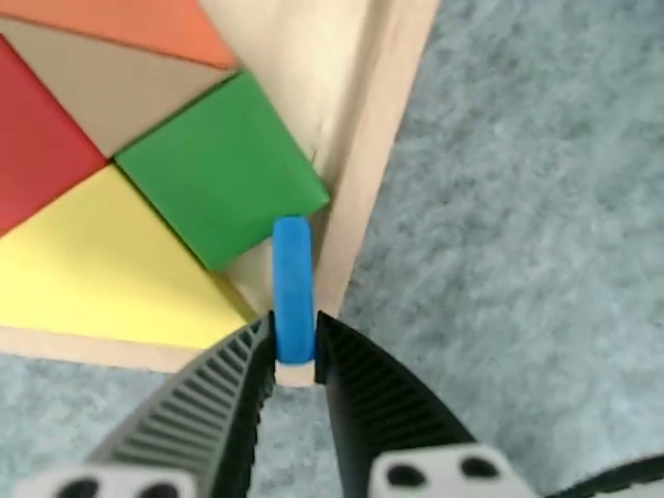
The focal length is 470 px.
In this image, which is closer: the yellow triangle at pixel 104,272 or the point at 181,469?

point at 181,469

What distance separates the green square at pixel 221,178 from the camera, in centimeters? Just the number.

9.8

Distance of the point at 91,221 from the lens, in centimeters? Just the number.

10.0

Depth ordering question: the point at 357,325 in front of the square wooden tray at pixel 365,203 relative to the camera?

No.

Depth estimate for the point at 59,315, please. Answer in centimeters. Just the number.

11.2

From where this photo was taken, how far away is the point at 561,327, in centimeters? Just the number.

14.6

